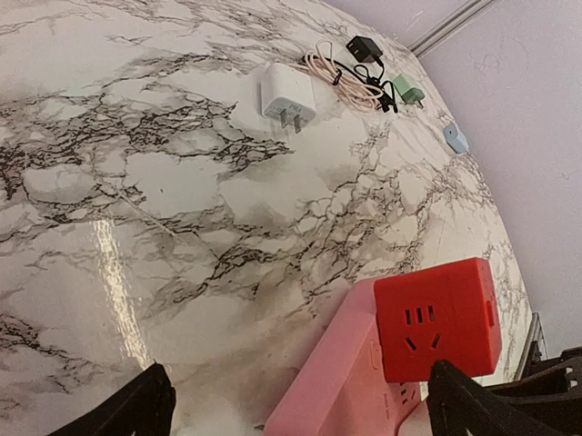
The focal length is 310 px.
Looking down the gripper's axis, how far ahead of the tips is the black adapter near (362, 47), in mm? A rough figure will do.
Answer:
387
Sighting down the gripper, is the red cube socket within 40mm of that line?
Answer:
no
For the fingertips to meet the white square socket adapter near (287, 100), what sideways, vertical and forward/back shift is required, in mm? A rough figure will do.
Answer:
left: 8, up: 81 and forward: 170
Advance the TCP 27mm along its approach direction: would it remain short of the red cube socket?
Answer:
yes
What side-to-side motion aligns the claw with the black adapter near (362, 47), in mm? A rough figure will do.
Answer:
right: 90
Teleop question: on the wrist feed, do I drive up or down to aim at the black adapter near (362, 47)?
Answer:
up
